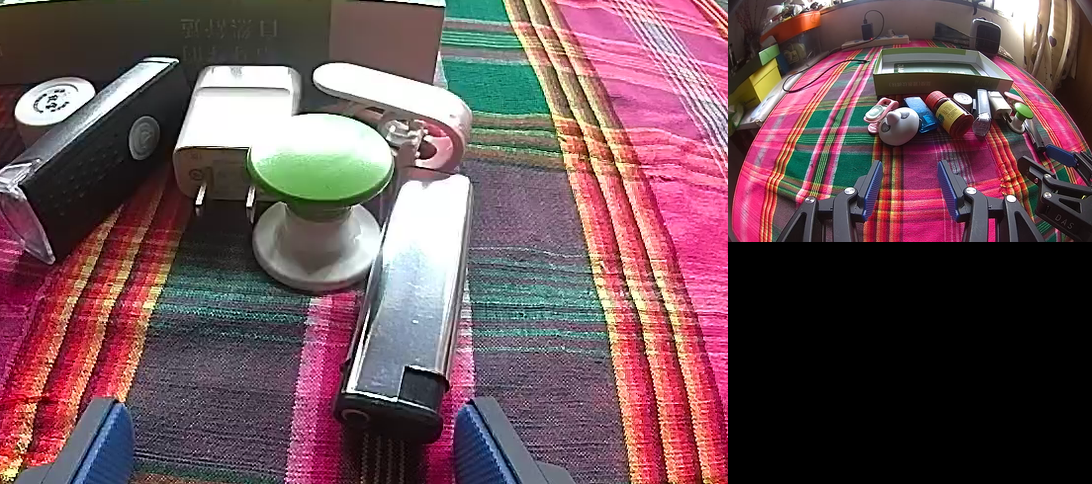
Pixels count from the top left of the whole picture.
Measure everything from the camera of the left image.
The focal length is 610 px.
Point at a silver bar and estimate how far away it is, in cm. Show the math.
Position in the image: (411, 305)
Opposite edges: (366, 294), (459, 312)
Span in pixels = sqrt((459 - 366)**2 + (312 - 294)**2) = 95 px
Real span ~ 2.2 cm
Depth = focal length * real span / span in pixels = 610 * 2.2 / 95 = 14.1 cm
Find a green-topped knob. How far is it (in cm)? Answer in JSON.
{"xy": [316, 209], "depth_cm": 13.7}
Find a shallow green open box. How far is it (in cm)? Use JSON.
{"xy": [134, 38], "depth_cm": 19.8}
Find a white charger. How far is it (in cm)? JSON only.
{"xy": [227, 131], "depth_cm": 16.2}
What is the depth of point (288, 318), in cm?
14.3
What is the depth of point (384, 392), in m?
0.119
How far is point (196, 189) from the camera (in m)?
0.169
